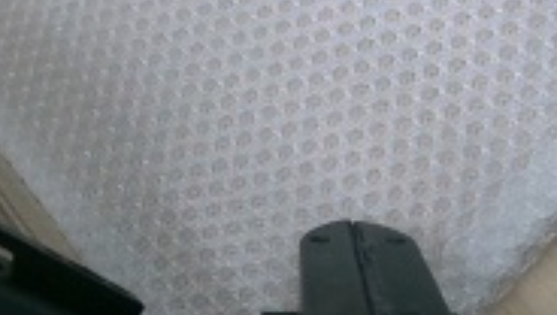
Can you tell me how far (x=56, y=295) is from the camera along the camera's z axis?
0.331 feet

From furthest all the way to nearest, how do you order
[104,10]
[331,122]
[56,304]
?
[104,10] → [331,122] → [56,304]

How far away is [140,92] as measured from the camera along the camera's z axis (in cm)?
13.6

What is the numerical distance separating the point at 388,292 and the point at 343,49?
65 mm

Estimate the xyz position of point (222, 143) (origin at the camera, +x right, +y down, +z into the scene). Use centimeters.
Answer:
(-1.1, -0.2, 12.8)

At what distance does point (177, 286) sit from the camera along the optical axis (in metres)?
0.12

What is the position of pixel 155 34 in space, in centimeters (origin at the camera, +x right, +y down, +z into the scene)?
(-2.5, -2.5, 14.0)

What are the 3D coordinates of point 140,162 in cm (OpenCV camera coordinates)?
(-2.7, 0.1, 13.1)

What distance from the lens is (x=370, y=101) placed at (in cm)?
12.1

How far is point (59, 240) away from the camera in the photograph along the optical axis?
13.0 cm

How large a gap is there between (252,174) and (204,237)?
15 millimetres

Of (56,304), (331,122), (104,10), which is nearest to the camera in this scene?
(56,304)

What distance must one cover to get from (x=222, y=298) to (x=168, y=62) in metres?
0.05

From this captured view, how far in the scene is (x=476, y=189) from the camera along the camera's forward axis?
0.363 ft

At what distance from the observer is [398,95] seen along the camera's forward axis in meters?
0.12

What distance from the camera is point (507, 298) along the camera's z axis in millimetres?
104

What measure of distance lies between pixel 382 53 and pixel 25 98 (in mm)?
76

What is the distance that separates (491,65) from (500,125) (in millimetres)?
11

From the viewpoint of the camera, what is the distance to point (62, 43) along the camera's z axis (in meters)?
0.15

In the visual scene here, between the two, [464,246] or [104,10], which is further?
[104,10]

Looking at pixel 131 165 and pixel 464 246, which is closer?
pixel 464 246

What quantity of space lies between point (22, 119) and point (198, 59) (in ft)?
0.13
